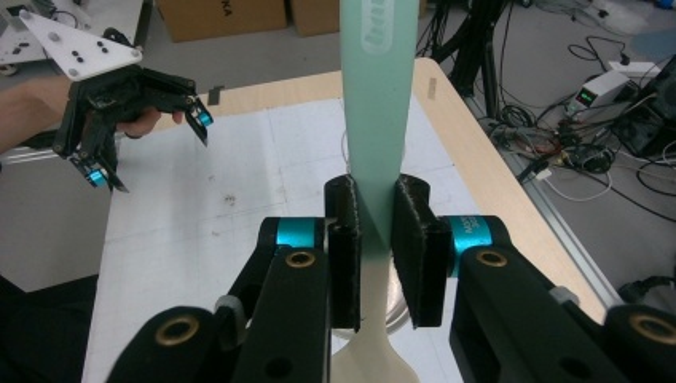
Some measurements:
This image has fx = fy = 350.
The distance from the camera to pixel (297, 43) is 181 cm.
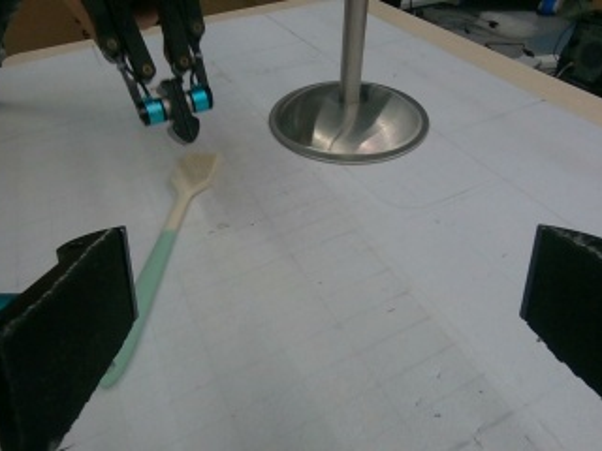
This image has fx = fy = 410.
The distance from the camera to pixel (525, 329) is 23 cm.
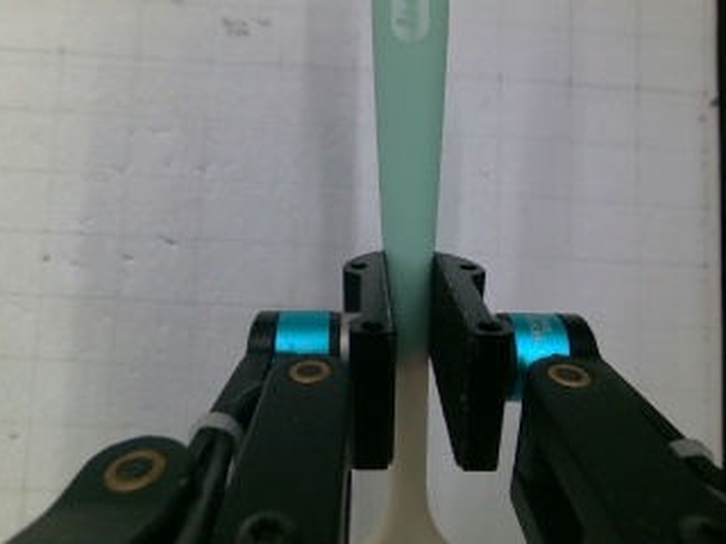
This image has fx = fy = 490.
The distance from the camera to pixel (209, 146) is 16 cm.
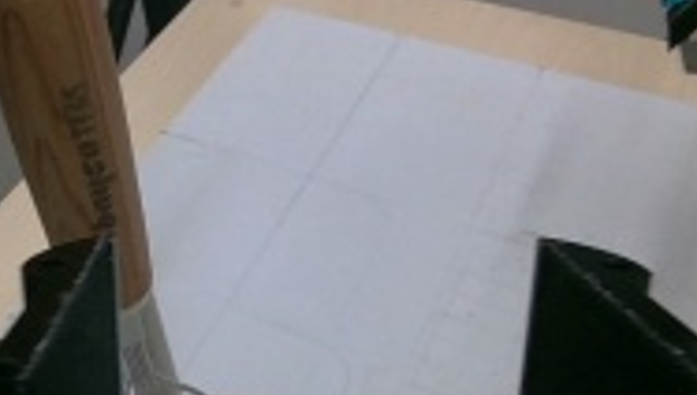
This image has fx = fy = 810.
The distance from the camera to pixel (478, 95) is 69 cm.
